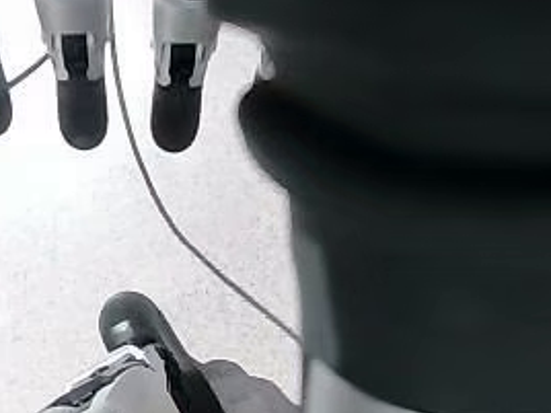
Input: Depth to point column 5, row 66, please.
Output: 610 mm
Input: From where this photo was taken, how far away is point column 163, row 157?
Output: 609 mm
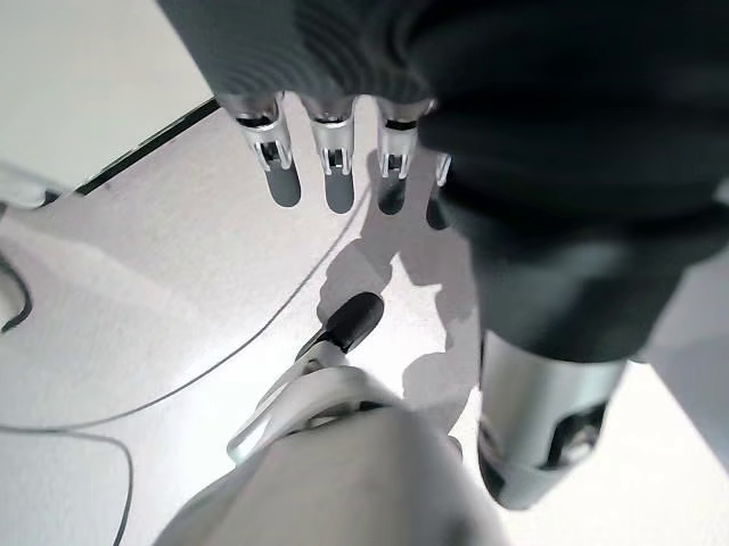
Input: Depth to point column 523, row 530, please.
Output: 672 mm
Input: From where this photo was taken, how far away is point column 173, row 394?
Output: 599 mm
